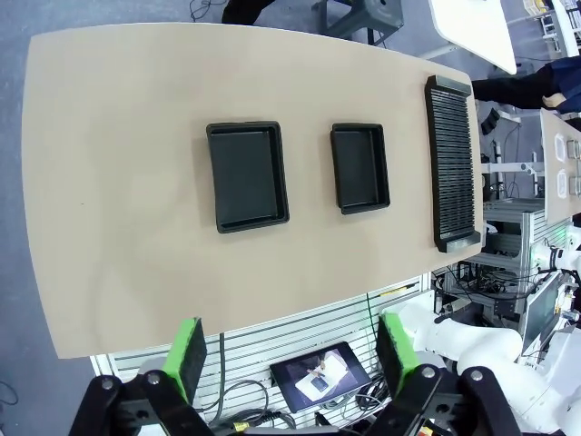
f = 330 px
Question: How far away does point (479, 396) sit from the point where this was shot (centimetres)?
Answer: about 7.8 centimetres

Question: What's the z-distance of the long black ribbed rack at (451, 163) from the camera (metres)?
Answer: about 0.832 metres

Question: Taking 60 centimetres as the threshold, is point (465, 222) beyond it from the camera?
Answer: yes

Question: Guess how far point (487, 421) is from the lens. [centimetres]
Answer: about 6.8 centimetres

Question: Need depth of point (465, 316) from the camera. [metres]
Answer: about 2.372 metres

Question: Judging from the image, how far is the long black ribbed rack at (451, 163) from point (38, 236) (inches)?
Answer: about 38.6 inches

